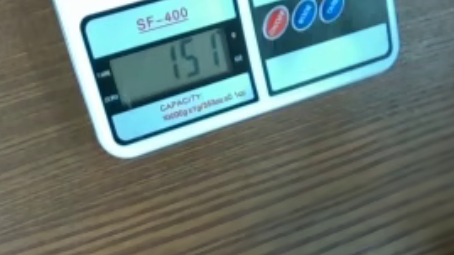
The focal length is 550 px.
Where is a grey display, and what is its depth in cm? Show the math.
Position in the image: (174, 65)
Opposite edges: (117, 84), (226, 48)
Apparent span = √((226 - 117)² + (84 - 48)²) = 115 px
Real span ≈ 5.0 cm
Distance from the camera = focal length × real span / apparent span = 550 × 5.0 / 115 = 23.9 cm
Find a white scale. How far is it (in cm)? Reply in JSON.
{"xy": [221, 27], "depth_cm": 23.6}
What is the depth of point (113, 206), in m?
0.25
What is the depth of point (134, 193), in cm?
25.4
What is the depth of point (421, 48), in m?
0.29
